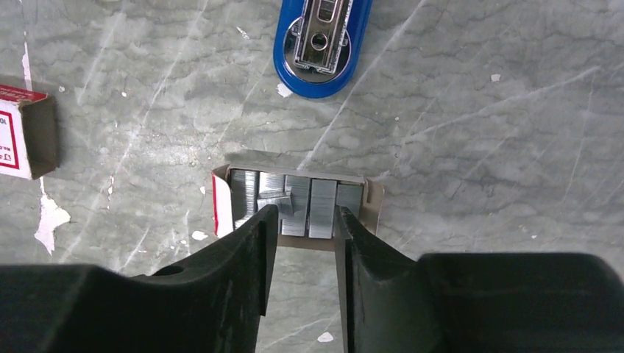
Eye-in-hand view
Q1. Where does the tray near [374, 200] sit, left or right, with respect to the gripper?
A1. Pretty sure it's right.

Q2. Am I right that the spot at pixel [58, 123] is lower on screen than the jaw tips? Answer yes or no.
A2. No.

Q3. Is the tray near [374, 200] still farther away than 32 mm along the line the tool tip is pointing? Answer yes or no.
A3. No.

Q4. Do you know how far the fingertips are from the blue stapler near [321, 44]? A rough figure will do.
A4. Looks like 8 cm.

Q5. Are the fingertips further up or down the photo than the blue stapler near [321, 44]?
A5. The fingertips are further down in the photo.

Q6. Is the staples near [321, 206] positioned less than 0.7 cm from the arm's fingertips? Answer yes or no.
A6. No.

